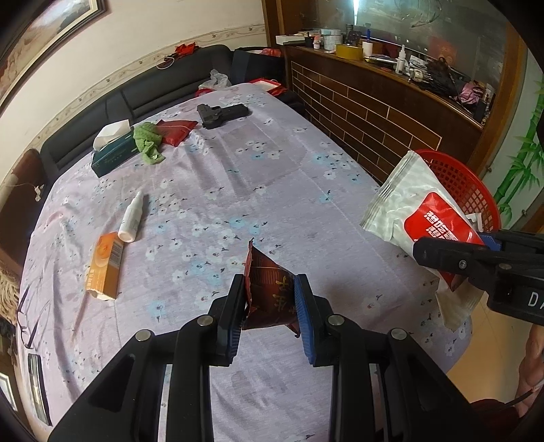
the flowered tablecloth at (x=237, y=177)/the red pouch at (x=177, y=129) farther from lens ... the red pouch
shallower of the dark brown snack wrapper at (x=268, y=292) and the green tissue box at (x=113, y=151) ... the dark brown snack wrapper
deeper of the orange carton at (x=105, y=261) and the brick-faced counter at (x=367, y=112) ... the brick-faced counter
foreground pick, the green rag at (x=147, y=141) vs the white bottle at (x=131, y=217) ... the white bottle
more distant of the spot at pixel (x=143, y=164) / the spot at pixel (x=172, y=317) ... the spot at pixel (x=143, y=164)
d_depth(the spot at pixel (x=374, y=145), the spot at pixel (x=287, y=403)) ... 530 millimeters
